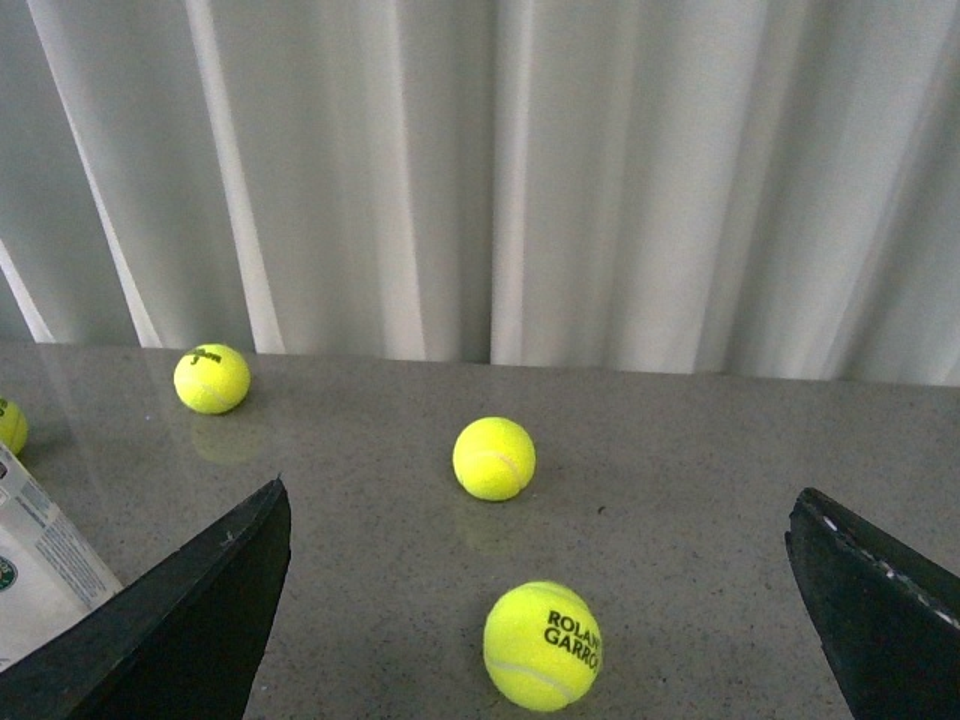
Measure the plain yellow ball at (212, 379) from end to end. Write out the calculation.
Real span ~ 6.7 cm
Edge pixels: (212, 344), (212, 413)
Span in pixels = 413 - 344 = 69 px
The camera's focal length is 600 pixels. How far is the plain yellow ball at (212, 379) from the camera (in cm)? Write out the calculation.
Distance from the camera = focal length * real span / span in pixels = 600 * 6.7 / 69 = 58.3 cm
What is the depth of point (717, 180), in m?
0.558
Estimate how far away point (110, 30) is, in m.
0.543
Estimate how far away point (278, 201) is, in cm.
61.5
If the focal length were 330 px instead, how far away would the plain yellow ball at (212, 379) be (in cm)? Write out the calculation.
Distance from the camera = focal length * real span / span in pixels = 330 * 6.7 / 69 = 32.0 cm
